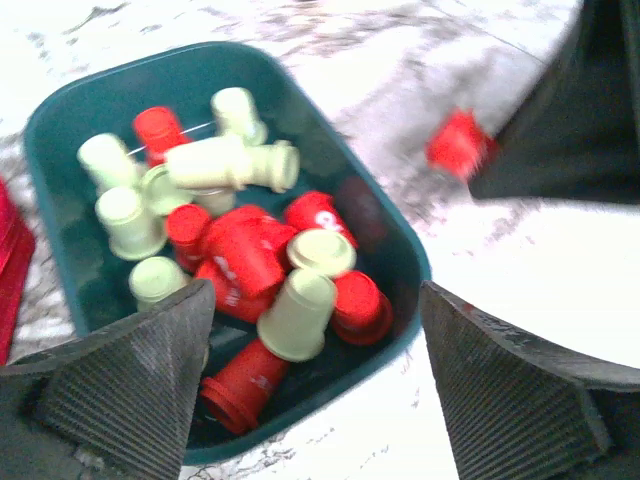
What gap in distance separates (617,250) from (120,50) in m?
0.45

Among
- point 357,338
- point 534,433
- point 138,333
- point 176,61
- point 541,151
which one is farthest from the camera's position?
point 176,61

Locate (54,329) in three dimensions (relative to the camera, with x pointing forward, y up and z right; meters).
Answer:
(0.234, -0.053, -0.160)

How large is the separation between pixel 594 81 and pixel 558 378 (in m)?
0.13

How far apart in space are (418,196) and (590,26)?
0.17m

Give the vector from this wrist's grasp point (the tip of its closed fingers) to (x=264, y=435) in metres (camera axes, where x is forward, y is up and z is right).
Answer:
(0.003, -0.058, -0.015)

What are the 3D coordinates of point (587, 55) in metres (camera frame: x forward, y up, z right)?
(0.135, 0.065, 0.094)

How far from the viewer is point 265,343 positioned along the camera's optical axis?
0.20 meters

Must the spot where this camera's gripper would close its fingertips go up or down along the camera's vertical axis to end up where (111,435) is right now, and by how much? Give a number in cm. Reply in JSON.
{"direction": "down", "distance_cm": 2.1}

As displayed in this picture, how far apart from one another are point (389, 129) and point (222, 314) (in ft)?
0.66

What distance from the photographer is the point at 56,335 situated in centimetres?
23.3

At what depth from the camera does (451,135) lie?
0.21 m

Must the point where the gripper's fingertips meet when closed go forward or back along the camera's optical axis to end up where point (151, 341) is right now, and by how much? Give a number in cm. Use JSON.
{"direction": "back", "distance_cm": 5.5}

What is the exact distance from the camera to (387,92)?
0.35 m

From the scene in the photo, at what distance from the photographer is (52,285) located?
24.7 cm

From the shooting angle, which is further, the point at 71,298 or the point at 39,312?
the point at 39,312

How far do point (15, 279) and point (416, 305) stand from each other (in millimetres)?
241

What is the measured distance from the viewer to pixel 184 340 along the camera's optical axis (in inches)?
4.60

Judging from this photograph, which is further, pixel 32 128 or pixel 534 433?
pixel 32 128

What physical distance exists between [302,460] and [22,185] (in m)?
0.27

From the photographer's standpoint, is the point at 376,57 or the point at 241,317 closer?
the point at 241,317

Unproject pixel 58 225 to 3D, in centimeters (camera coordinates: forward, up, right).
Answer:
(19.7, 0.8, -13.3)

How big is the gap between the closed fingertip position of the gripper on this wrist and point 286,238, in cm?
8.4

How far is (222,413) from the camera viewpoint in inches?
7.72

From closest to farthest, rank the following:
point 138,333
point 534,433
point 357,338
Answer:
point 534,433, point 138,333, point 357,338

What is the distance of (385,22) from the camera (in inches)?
15.64

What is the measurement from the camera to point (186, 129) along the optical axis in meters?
0.30
